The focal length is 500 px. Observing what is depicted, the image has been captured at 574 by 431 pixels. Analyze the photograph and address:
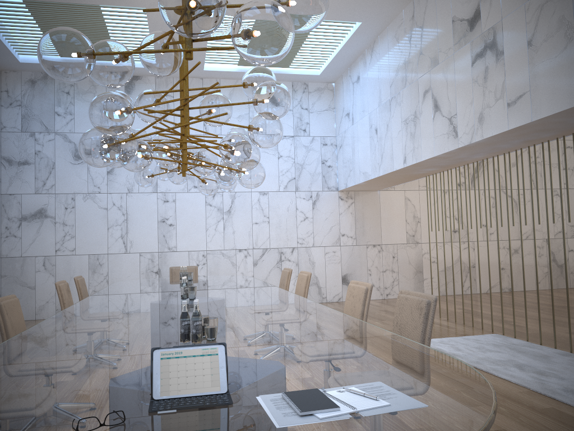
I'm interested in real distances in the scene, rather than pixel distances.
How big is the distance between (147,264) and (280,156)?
3.68 metres

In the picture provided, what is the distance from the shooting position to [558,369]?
15.8 ft

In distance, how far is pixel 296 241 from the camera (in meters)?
11.1

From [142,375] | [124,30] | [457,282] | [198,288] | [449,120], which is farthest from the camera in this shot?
[457,282]

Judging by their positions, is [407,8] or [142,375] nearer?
[142,375]

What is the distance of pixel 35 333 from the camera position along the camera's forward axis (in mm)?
3022

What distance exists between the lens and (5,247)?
9798mm

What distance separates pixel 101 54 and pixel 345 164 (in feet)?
28.0

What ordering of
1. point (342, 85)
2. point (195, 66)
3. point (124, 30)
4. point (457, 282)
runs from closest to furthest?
point (195, 66)
point (124, 30)
point (342, 85)
point (457, 282)

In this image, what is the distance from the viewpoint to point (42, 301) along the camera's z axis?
9.88 m

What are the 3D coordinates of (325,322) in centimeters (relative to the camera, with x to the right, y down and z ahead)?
(24, 66, 309)

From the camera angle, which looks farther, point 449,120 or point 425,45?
point 425,45

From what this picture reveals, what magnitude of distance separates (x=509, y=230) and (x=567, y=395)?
9.61ft

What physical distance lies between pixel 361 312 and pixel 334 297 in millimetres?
7347

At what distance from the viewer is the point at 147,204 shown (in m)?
10.4

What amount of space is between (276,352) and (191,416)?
33.4 inches

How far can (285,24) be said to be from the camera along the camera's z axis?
2.12 meters

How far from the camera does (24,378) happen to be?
1.95 meters

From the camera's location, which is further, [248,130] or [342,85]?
[342,85]

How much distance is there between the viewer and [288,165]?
11.1 metres

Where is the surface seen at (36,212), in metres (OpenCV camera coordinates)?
(-5.02, -0.06, 9.95)

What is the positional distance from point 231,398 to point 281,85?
8.16 feet

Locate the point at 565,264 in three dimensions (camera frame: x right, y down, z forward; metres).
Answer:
(3.17, 0.56, 5.65)
